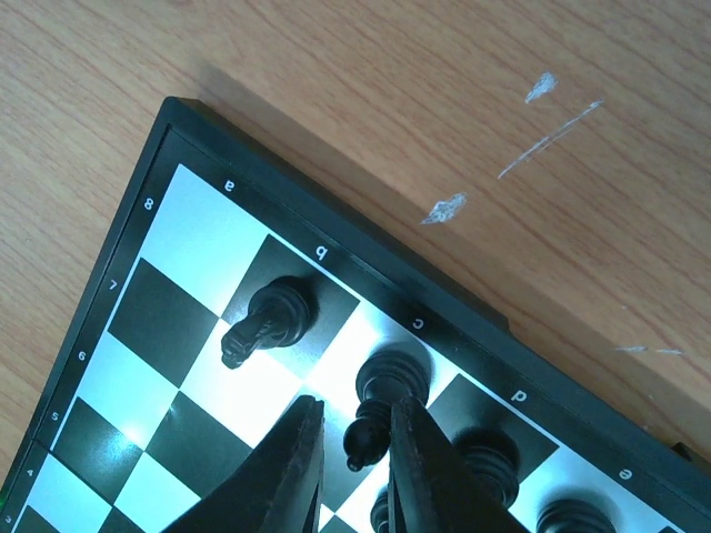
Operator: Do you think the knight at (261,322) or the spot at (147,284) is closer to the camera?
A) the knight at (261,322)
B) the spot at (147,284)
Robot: A)
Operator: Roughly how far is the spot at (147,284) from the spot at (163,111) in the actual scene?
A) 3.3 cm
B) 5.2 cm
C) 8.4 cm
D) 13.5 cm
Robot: B)
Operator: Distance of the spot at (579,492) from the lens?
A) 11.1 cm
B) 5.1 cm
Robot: A)
